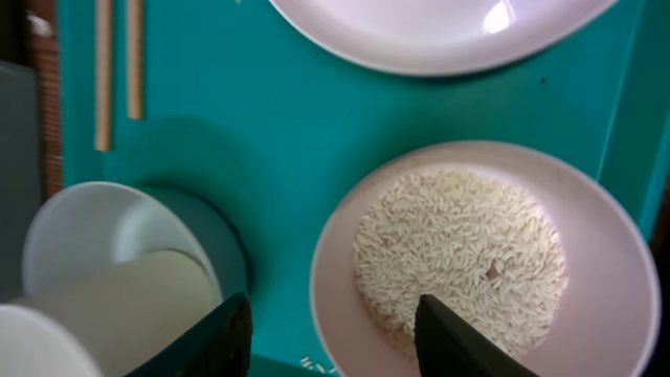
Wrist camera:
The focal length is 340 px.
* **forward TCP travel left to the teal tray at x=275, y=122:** 112 mm.
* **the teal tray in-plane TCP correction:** Left 31 mm, up 26 mm.
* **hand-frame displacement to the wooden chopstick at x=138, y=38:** Left 113 mm, up 69 mm, forward 141 mm.
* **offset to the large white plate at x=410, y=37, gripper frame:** Right 36 mm, up 69 mm, forward 101 mm.
